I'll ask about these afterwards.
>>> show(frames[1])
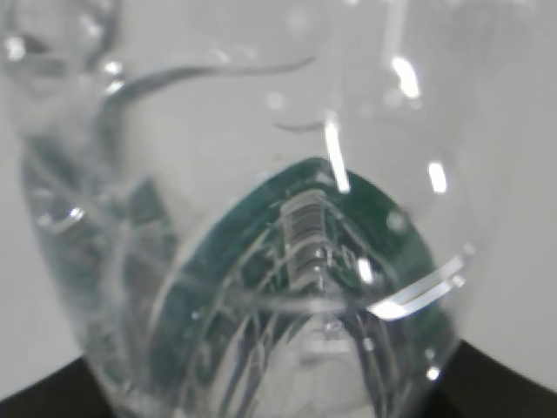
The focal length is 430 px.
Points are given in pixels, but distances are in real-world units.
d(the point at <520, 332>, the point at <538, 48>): 200 millimetres
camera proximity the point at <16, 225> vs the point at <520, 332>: the point at <520, 332>
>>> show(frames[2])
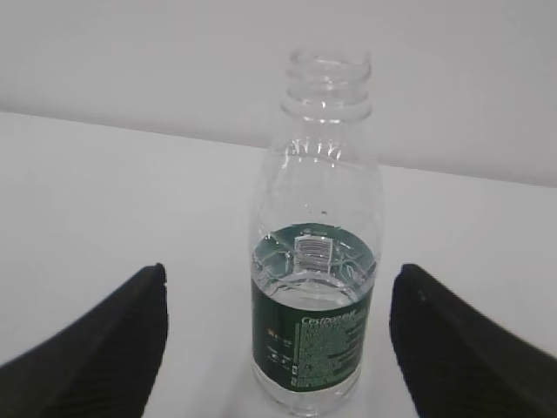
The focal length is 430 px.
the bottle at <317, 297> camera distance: 176 millimetres
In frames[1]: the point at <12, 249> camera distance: 339 millimetres
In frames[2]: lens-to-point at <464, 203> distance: 396 millimetres
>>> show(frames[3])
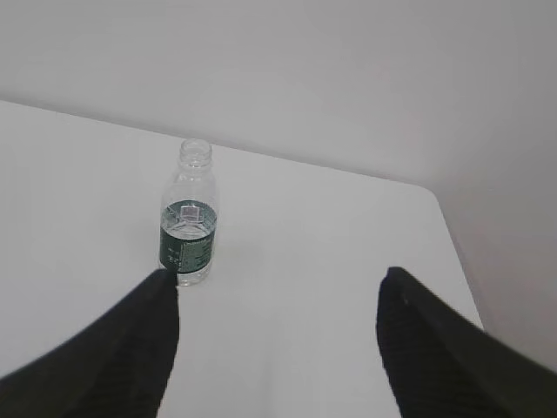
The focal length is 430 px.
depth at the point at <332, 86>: 648 millimetres
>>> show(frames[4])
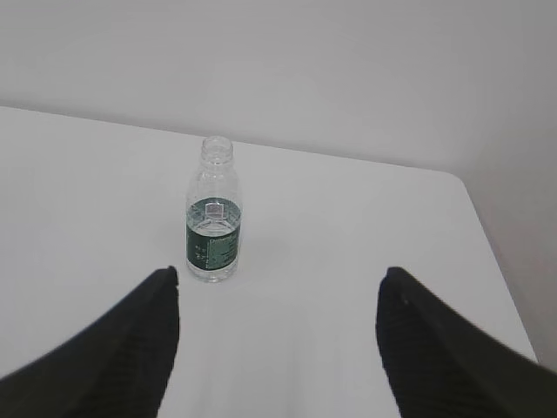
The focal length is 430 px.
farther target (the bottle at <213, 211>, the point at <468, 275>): the point at <468, 275>
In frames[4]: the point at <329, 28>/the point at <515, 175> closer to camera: the point at <329, 28>
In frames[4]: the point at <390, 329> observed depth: 108 millimetres
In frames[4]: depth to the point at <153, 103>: 701 millimetres
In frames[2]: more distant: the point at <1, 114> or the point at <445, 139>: the point at <1, 114>
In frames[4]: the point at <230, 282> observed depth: 489 millimetres
